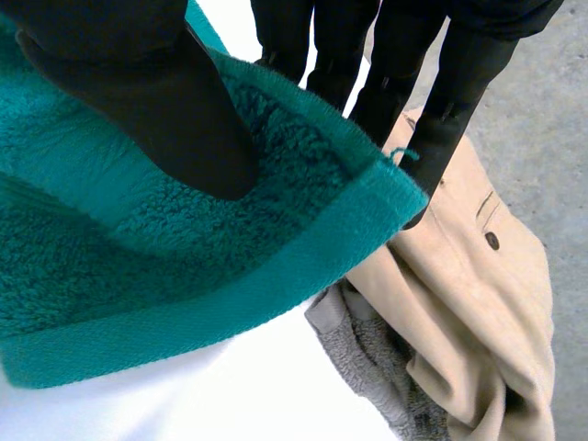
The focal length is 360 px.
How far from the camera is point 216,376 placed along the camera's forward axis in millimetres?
183

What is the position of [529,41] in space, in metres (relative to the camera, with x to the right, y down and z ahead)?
(0.329, -0.242, 0.493)

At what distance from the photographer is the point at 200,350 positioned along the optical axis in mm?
183

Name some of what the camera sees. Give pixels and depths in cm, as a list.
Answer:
- grey cloth [367, 358]: 24.5 cm
- beige garment [459, 294]: 19.1 cm

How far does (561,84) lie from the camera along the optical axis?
19.56 inches

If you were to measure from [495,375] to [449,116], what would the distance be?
6.14 inches

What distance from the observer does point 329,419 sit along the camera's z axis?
222 mm

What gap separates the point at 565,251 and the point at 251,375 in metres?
0.605

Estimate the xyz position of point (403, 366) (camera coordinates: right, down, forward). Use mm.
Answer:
(77, 101, 244)

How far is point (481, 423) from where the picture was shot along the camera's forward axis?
199 mm

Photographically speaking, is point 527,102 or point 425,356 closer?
point 425,356

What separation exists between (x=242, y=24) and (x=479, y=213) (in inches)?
10.94

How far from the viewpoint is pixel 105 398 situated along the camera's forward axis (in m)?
0.147

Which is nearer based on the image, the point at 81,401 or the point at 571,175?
the point at 81,401

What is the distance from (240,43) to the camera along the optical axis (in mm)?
332

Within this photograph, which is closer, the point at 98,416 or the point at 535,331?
the point at 98,416

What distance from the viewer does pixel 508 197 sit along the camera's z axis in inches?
23.15

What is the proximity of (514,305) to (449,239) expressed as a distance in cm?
6.1
